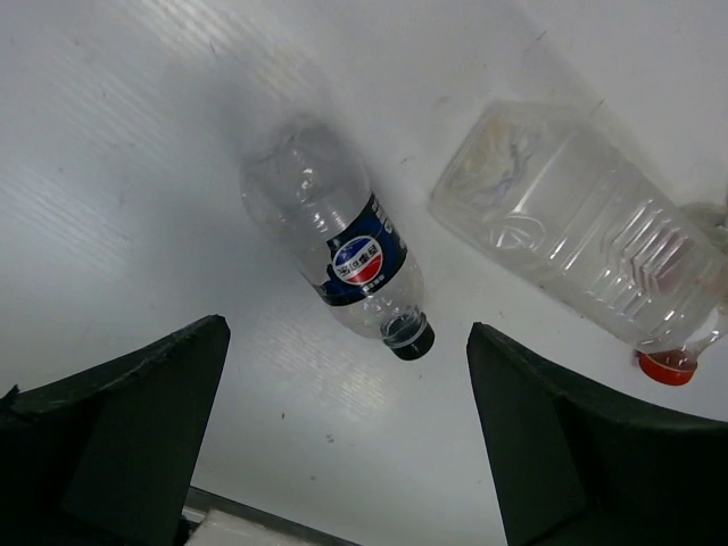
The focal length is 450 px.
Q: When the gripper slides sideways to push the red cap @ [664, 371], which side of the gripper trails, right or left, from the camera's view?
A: left
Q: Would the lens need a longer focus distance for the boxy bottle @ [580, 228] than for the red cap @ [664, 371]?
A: no
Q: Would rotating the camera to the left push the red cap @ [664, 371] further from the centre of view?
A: yes
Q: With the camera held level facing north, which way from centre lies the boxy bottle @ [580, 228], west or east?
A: east
